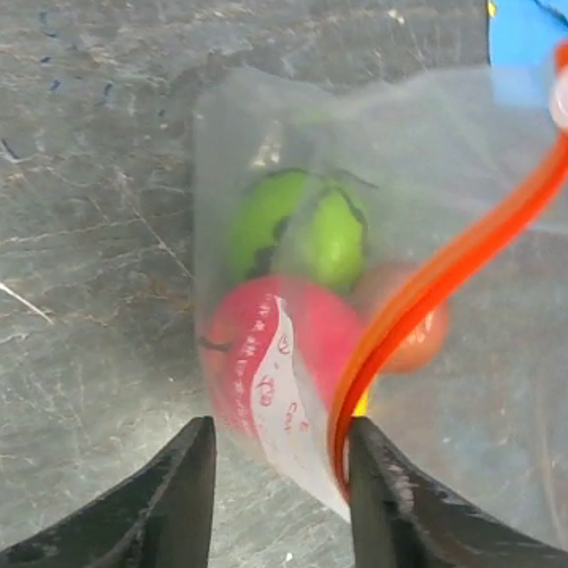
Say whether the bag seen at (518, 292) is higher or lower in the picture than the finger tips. higher
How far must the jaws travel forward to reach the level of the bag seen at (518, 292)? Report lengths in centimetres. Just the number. 26.5
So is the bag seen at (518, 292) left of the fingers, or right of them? right
